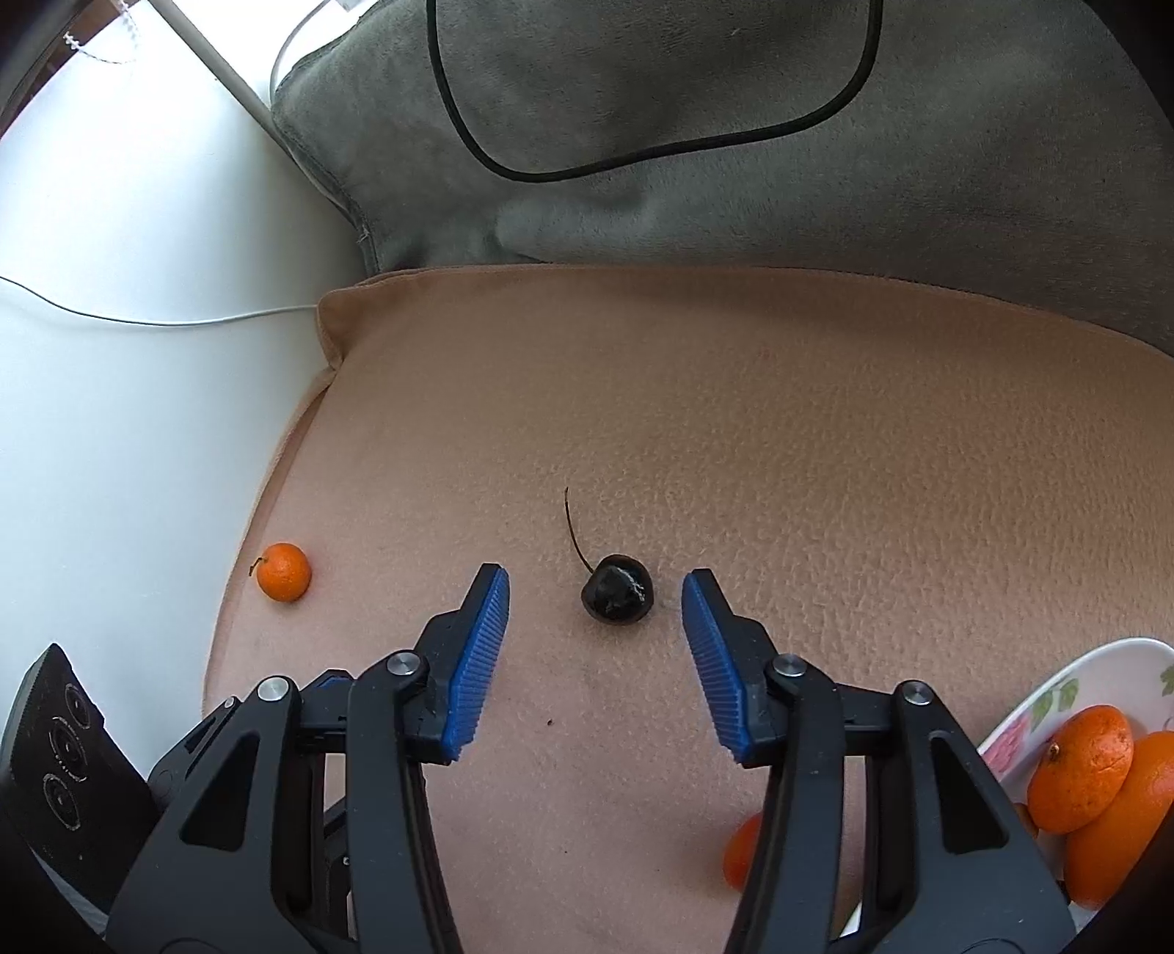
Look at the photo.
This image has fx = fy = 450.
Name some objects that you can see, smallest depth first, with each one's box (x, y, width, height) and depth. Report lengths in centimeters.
- dark cherry: [581, 554, 74, 71]; 14.7 cm
- small orange fruit: [249, 542, 63, 60]; 21.8 cm

